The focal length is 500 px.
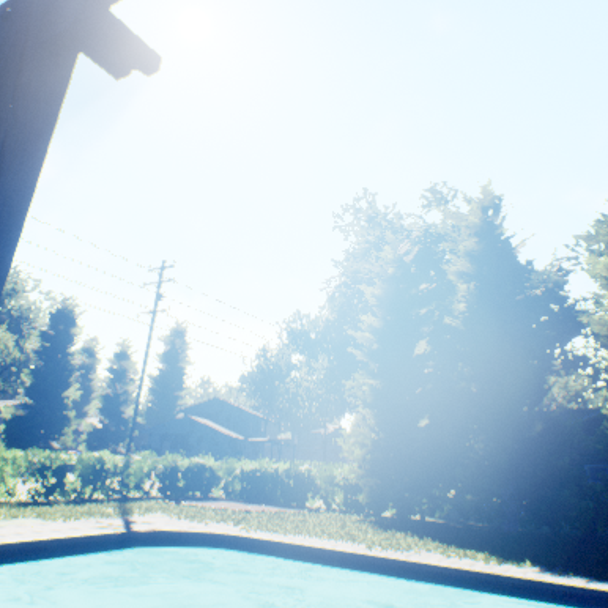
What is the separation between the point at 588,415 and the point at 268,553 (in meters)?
19.3

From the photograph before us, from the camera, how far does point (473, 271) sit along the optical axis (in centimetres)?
2148

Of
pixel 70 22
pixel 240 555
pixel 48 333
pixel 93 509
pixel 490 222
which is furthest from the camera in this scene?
pixel 48 333

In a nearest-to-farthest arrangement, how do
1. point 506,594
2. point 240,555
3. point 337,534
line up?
point 506,594
point 240,555
point 337,534

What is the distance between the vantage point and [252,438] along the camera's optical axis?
2793 inches

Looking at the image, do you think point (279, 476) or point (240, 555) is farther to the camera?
point (279, 476)

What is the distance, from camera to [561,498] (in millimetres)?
18012

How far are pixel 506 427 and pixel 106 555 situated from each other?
14.1m

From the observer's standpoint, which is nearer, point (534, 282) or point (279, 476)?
point (279, 476)

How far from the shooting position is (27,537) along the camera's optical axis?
1242 centimetres

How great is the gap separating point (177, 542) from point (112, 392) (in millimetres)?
56944

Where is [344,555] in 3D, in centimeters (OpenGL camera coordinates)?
(102, -607, -1344)

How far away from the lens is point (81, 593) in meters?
13.3

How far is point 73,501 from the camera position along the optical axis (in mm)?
20361

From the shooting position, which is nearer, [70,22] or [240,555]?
[70,22]

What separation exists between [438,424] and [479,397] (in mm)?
1810

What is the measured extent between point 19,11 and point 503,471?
67.1 ft

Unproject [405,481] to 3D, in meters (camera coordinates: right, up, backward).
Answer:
(4.39, -7.37, -22.80)

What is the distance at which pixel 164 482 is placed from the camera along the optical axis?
1021 inches

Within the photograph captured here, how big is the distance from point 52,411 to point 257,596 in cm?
4014

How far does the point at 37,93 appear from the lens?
1.18 meters

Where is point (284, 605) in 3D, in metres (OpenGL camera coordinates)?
(-0.47, -7.45, -13.93)

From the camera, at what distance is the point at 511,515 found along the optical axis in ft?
64.2
